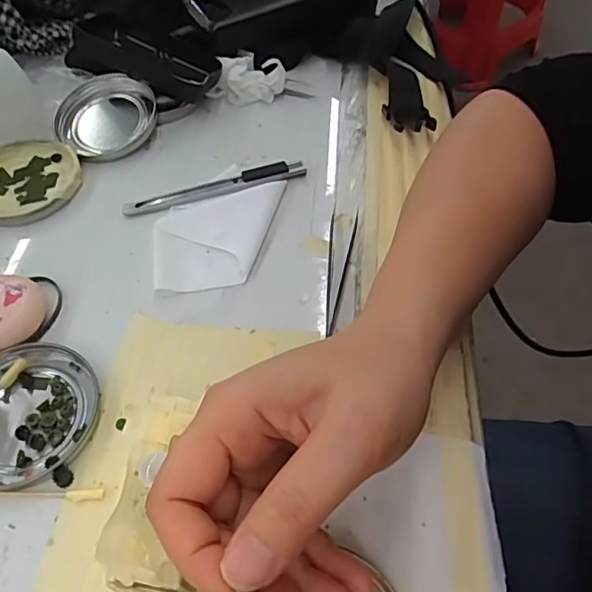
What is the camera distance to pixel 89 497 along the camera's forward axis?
248 millimetres

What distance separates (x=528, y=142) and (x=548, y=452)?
0.256 metres

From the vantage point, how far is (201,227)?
34.7 centimetres

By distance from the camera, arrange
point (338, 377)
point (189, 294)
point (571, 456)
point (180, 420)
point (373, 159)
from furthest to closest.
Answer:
point (571, 456) → point (373, 159) → point (189, 294) → point (180, 420) → point (338, 377)

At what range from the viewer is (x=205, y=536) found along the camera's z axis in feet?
0.544

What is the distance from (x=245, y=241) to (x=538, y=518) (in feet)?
0.965

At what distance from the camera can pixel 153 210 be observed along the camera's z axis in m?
0.360

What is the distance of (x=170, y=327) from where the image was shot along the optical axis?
0.307m

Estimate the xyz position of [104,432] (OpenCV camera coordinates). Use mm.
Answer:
(-99, 70, 269)

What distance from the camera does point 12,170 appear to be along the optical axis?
0.392 meters

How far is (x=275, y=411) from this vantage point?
182 millimetres

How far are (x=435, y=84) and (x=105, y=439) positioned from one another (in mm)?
356

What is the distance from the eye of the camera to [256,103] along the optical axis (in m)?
0.430

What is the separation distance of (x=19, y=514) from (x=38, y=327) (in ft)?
0.334

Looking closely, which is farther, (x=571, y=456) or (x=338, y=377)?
(x=571, y=456)

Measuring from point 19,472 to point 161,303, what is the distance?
116 mm

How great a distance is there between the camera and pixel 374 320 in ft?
0.717

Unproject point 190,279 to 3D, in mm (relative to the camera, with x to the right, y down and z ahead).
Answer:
(-65, -10, 325)

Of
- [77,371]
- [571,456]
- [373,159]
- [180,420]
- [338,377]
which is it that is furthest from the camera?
[571,456]

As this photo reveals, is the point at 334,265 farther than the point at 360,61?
No

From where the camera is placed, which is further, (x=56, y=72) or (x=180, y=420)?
(x=56, y=72)

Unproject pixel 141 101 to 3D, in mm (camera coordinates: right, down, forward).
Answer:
(-122, -152, 422)

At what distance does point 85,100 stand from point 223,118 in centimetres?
10.6
